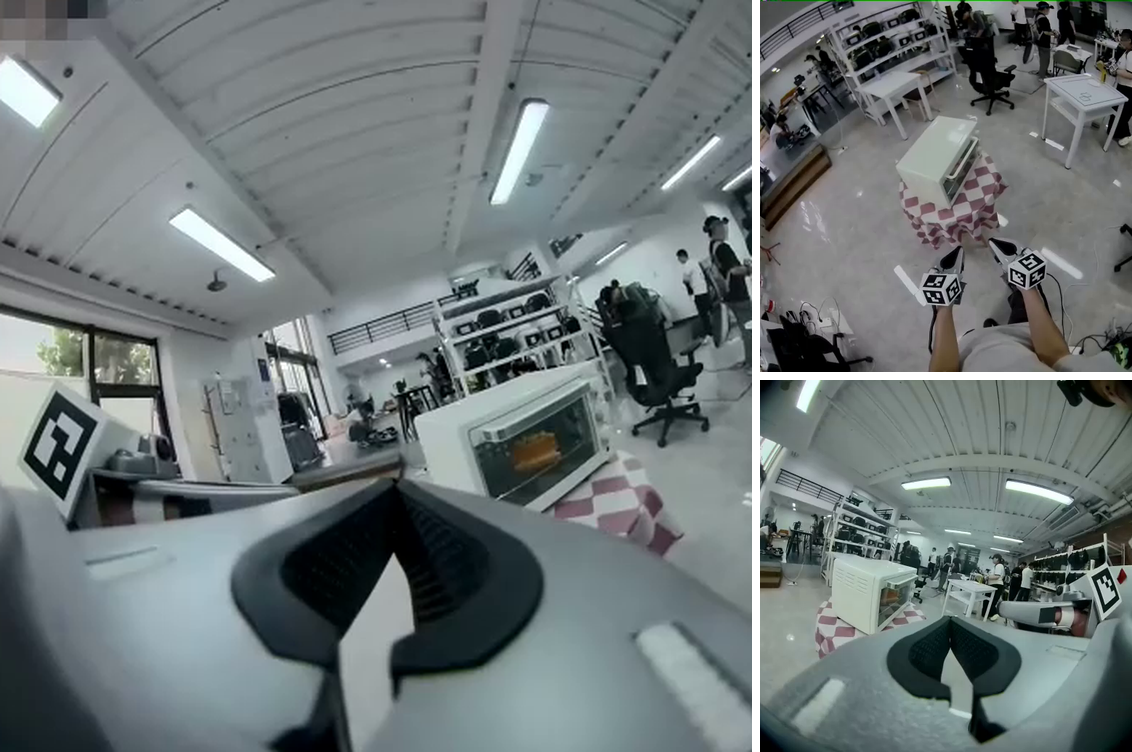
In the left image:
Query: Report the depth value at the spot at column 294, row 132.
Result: 1.26 metres.
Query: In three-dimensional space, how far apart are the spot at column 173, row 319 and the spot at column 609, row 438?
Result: 4.08 metres.
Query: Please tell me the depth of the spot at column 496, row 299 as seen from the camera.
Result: 2.98 metres.
